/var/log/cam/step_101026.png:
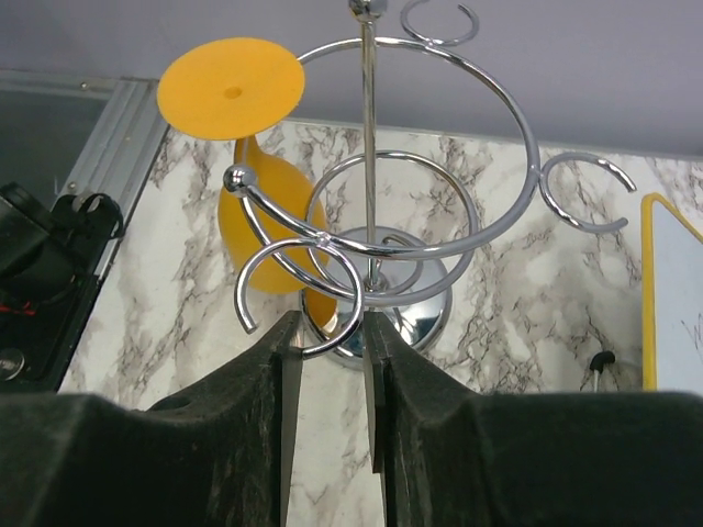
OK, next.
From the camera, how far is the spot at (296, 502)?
About 350 millimetres.
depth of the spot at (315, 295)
The depth is 409 millimetres.
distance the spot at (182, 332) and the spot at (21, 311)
Somewhere around 160 millimetres.
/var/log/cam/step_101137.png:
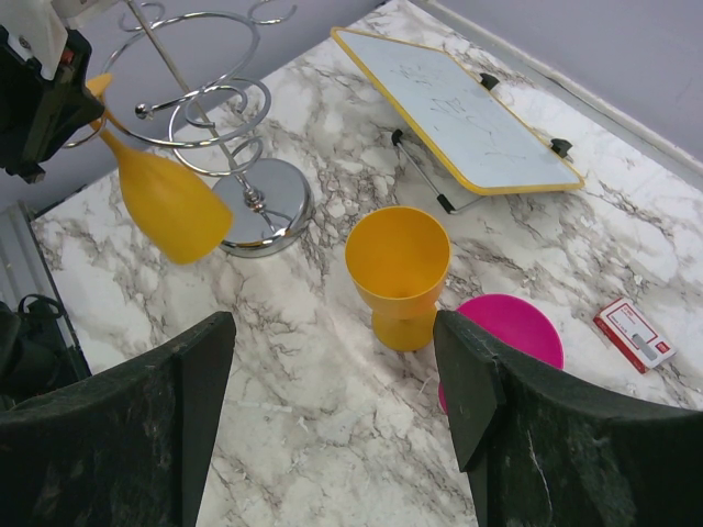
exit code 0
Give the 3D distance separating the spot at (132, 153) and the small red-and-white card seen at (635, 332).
That's roughly 513 millimetres.
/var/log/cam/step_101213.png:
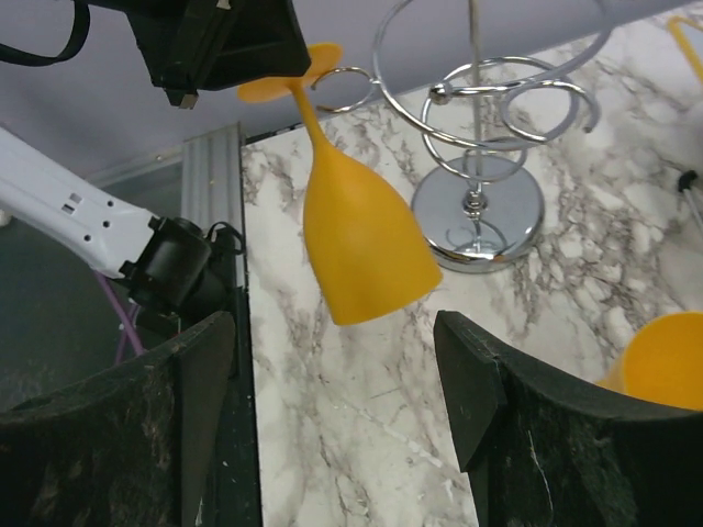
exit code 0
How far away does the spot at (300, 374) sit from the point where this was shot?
Depth: 456 millimetres.
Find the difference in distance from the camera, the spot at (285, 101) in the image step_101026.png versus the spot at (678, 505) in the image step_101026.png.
Estimated 184 millimetres.
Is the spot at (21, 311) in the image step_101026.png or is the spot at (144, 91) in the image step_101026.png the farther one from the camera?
The spot at (144, 91) in the image step_101026.png.
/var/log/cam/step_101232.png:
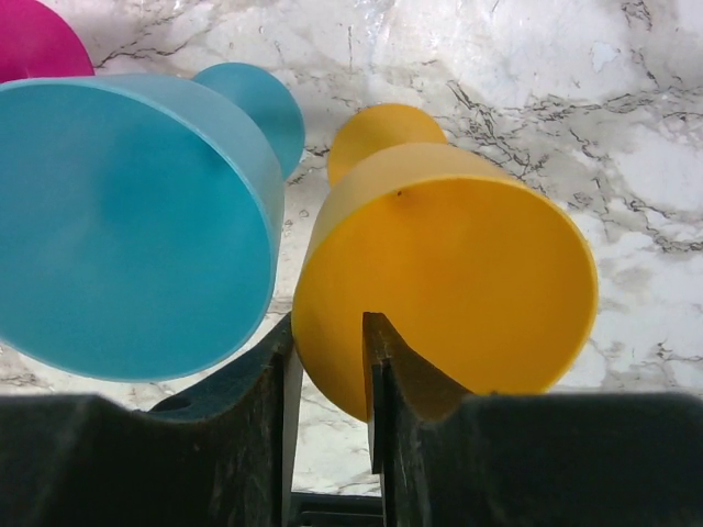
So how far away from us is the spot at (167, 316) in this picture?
Estimated at 138 millimetres.
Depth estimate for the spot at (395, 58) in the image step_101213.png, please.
Close to 600 millimetres.
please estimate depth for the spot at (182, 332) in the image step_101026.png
It's about 415 millimetres away.
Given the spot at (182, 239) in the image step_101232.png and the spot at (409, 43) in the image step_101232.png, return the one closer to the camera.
the spot at (182, 239) in the image step_101232.png
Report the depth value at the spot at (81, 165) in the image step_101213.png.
675 millimetres.
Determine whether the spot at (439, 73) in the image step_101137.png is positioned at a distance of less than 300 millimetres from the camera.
no
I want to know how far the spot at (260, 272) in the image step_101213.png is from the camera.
It's about 526 millimetres away.
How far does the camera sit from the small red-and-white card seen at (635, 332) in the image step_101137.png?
Maybe 430 millimetres.
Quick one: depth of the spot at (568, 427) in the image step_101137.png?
I'd estimate 61 millimetres.
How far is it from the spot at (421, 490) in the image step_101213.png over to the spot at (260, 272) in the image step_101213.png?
Close to 296 millimetres.
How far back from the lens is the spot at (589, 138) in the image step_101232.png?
Somewhere near 260 millimetres.
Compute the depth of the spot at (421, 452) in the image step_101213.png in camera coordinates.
It's roughly 393 millimetres from the lens.
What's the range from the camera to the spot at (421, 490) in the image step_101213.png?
379 millimetres, roughly.
